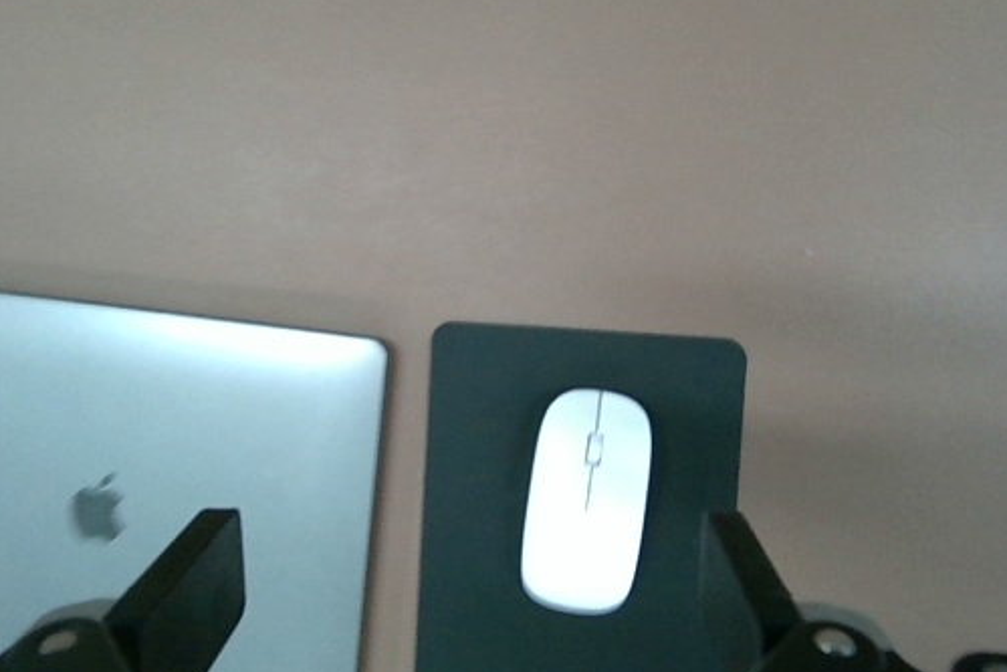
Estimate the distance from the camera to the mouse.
0.393 m
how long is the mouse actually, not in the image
0.116 m
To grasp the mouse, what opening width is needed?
0.058 m
